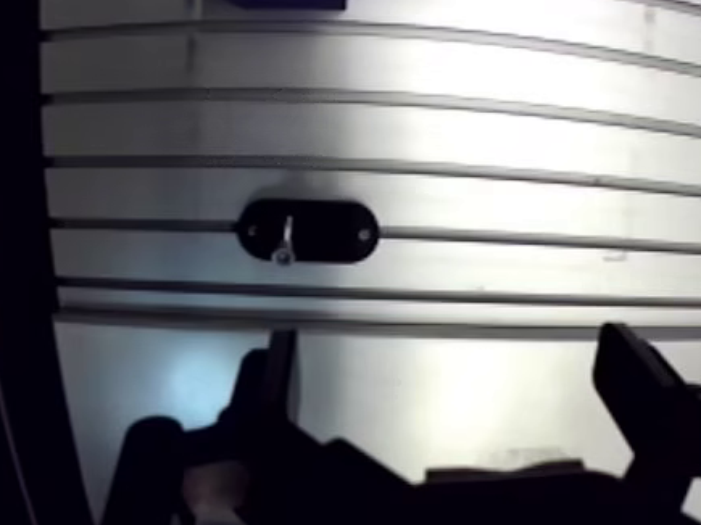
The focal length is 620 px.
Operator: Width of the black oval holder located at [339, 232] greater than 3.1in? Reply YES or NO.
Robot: NO
